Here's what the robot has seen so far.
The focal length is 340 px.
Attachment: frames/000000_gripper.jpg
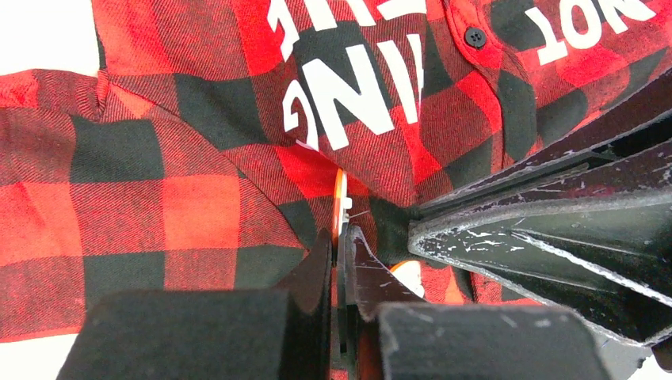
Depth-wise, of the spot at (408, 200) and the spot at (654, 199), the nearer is the spot at (654, 199).
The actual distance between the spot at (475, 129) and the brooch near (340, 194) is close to 9 cm.
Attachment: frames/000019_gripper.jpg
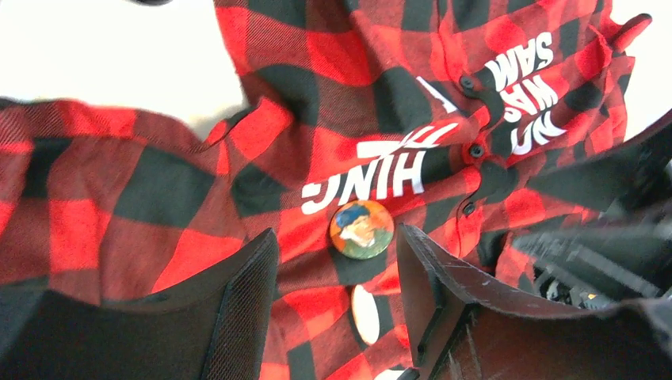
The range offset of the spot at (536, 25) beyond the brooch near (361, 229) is 10 cm.
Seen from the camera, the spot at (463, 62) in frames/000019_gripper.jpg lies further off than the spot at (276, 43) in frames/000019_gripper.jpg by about 10 cm.
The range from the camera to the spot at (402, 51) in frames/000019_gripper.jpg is 24 cm.
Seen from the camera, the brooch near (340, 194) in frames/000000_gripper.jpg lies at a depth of 13 cm.
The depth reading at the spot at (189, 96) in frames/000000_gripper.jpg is 15 cm.
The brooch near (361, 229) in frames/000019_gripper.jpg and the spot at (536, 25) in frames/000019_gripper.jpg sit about 28 cm from each other.
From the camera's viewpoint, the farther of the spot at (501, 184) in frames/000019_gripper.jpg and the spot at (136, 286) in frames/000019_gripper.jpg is the spot at (501, 184) in frames/000019_gripper.jpg.
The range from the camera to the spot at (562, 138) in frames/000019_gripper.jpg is 35 cm.
